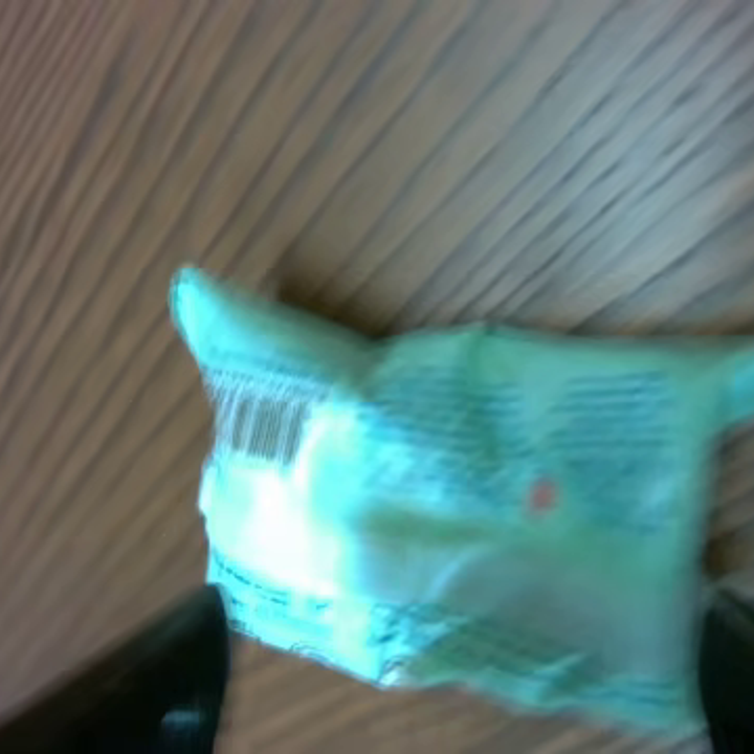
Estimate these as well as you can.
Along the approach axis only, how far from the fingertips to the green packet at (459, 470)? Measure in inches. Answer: 1.3 in
